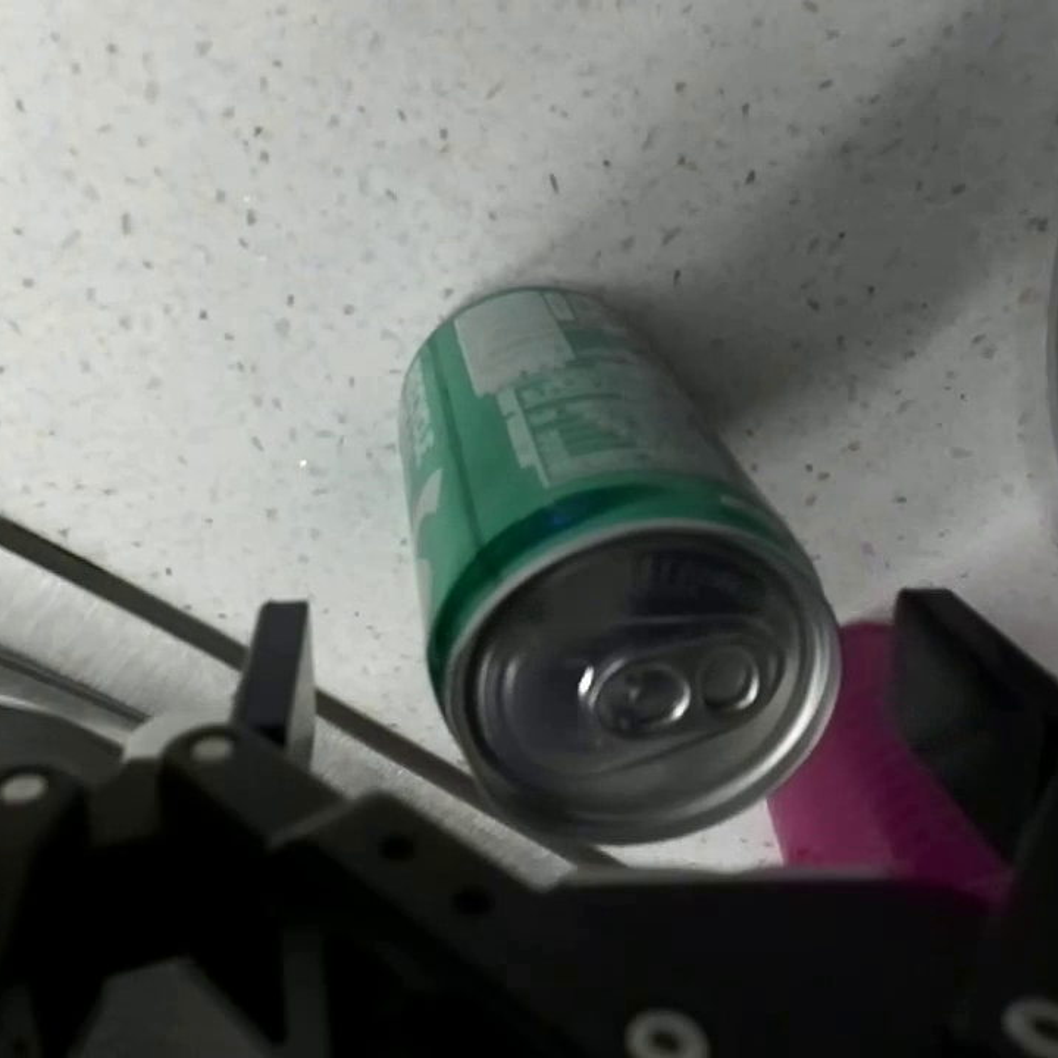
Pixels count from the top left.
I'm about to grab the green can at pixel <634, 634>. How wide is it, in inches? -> 2.0 in
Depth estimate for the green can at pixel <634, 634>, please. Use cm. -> 14.1 cm
